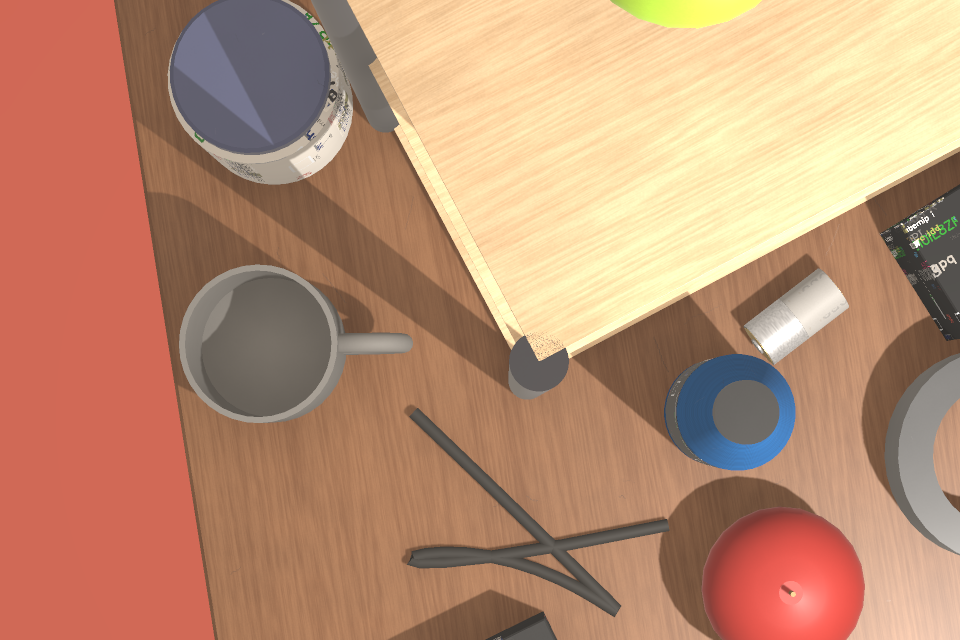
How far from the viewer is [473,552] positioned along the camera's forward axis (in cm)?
136.7

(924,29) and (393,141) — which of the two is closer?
(924,29)

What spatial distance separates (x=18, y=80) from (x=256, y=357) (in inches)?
32.78

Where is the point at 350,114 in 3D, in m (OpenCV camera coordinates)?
(-0.068, -0.108, 1.362)

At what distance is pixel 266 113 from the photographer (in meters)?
1.240

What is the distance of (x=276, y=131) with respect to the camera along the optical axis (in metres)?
1.239

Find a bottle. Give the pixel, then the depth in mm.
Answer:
(730,412), 1204 mm

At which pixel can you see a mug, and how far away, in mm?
(269, 344), 1374 mm

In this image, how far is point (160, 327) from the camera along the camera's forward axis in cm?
212.6

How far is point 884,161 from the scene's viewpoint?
2.850ft

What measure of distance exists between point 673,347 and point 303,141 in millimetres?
244

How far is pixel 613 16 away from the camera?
34.31 inches

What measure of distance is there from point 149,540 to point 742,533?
903 mm

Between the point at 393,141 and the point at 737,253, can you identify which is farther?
the point at 393,141

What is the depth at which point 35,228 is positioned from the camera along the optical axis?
213.0cm

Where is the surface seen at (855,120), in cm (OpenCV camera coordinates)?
(12.5, -6.7, 86.9)

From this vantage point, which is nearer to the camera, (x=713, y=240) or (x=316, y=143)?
(x=713, y=240)

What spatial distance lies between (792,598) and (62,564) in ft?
3.165

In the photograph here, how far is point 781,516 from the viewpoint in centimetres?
131.6
